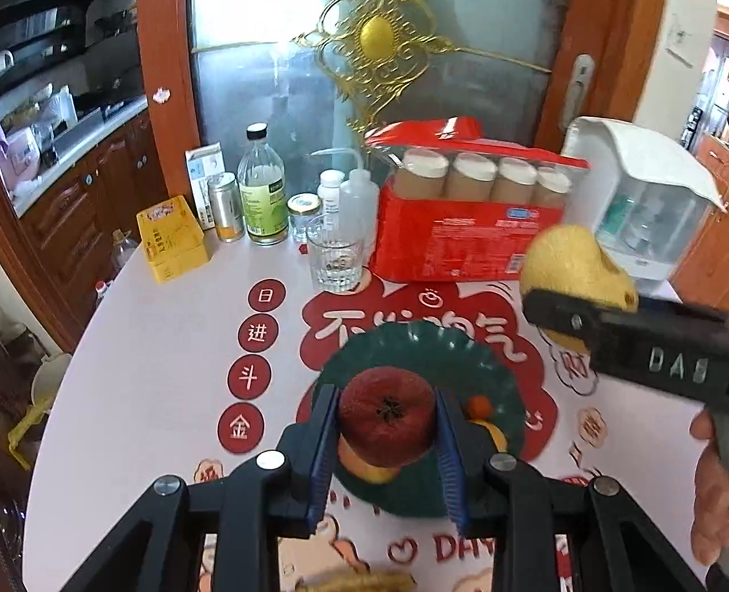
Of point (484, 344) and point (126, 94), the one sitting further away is point (126, 94).
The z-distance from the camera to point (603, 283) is 138 mm.
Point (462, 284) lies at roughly 532 mm from the camera.
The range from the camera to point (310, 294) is 501 mm.
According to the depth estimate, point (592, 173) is 422 mm from the camera.
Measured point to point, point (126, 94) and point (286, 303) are 1807 mm apart.
